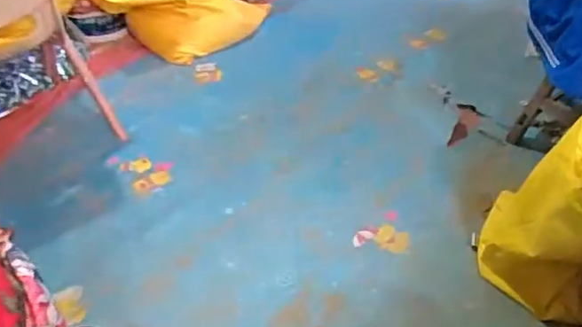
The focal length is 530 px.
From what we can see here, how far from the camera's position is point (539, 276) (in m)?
0.89

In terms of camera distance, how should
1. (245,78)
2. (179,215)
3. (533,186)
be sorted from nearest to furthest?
(533,186) < (179,215) < (245,78)

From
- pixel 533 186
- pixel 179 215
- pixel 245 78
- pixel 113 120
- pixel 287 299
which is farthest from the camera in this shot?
pixel 245 78

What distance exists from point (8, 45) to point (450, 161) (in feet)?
3.00

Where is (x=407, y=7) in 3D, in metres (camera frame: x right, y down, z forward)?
(0.390, -0.521, 1.766)

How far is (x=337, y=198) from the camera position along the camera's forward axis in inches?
45.20

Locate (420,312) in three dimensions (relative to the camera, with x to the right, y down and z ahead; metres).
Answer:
(0.225, 0.260, 0.898)

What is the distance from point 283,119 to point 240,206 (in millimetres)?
308

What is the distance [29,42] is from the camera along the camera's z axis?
1.12 metres

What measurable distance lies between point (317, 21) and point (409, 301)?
1.05 meters

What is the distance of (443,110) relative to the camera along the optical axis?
1.30 m

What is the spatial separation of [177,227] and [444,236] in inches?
20.76

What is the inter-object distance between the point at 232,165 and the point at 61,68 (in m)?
0.54

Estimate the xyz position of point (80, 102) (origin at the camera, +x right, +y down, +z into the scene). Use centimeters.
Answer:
(-48.0, -14.0, 133.9)

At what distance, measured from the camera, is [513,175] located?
3.755 ft

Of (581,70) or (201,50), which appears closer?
(581,70)

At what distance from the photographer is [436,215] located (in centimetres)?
108.3

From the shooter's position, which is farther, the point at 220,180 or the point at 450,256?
the point at 220,180

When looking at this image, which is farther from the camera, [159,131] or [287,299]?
[159,131]

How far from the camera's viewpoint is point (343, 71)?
1.49 meters

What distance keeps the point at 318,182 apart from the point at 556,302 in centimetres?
54.8

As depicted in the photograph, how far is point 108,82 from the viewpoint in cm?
144.3

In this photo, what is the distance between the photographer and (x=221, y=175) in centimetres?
121.2
